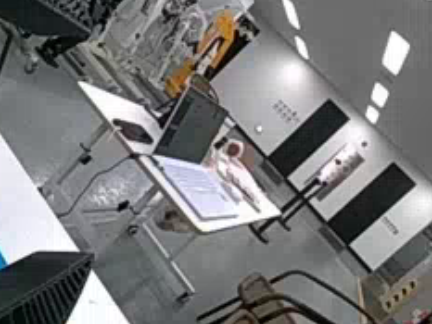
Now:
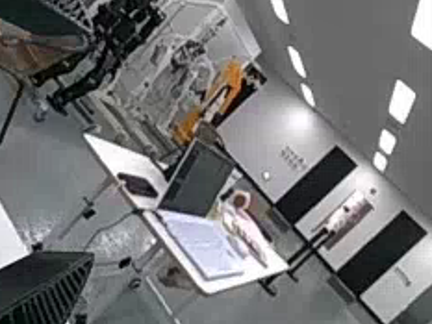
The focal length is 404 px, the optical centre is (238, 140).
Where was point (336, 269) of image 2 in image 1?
[327, 219]
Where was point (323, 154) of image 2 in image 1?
[316, 108]
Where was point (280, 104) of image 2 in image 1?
[274, 57]
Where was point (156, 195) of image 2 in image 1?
[151, 141]
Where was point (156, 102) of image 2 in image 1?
[148, 55]
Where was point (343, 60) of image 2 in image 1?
[338, 10]
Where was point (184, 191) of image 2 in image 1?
[179, 137]
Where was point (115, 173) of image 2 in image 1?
[111, 119]
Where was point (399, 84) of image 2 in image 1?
[393, 35]
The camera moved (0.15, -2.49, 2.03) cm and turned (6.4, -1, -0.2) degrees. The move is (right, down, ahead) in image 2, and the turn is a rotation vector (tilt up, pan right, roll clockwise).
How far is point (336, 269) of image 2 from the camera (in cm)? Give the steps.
In image 1: (327, 219)
Lens distortion: small
Corrected for the turn = (327, 219) rotated by (-6.4, 1, 0.2) degrees = (337, 268)
Parallax in x = 337 - 336 = 1 px, too small to triangulate
Depth ≈ 869.7 cm
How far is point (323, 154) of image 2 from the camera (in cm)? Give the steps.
In image 1: (316, 108)
Lens distortion: small
Corrected for the turn = (316, 108) rotated by (-6.4, 1, 0.2) degrees = (323, 153)
Parallax in y = 153 - 154 = -1 px, too small to triangulate
Depth ≈ 863.5 cm
